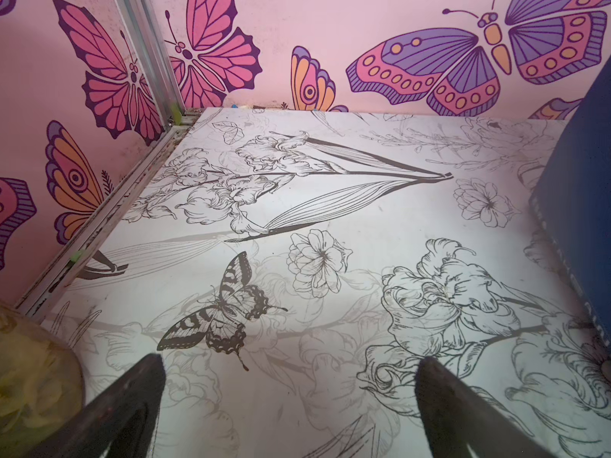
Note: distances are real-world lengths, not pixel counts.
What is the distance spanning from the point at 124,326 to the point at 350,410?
0.17 meters

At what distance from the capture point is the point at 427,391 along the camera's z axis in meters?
0.10

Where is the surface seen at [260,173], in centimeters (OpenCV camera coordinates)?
(-5.4, -6.2, 29.8)

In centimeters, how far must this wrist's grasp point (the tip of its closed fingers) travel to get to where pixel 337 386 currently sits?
8.3

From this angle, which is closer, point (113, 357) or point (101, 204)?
point (113, 357)

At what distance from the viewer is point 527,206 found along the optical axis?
0.853 ft

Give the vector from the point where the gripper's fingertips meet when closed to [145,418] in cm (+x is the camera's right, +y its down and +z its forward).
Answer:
(-4.4, 0.6, -1.8)

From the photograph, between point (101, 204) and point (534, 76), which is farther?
point (534, 76)

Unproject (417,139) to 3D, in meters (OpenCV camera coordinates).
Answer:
(0.142, -0.107, 0.336)

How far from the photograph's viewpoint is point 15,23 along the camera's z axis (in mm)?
212

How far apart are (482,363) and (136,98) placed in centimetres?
47.2

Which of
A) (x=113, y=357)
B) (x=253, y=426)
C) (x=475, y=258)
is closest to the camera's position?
(x=253, y=426)

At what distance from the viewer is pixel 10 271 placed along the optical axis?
0.22 meters

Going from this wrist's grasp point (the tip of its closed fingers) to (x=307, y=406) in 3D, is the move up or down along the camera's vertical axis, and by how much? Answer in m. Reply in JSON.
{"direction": "down", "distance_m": 0.051}

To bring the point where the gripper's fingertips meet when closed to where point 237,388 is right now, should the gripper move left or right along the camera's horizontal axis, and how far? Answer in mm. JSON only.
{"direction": "left", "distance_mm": 37}

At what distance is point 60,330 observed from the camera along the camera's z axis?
179mm

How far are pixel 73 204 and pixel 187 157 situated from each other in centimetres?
13.5

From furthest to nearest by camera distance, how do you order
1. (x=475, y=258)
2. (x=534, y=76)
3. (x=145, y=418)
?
(x=534, y=76) > (x=475, y=258) > (x=145, y=418)

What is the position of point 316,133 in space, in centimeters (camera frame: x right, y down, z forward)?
(1.3, -12.3, 35.1)

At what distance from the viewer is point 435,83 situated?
1.260ft

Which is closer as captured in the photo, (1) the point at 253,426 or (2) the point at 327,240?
(1) the point at 253,426

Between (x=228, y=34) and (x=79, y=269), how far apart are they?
356 millimetres

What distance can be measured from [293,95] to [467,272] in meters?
0.35

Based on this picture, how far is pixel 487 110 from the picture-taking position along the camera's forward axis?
398 mm

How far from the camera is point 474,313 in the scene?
0.19 metres

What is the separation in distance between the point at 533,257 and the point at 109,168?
0.46 meters

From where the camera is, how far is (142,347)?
0.572 ft
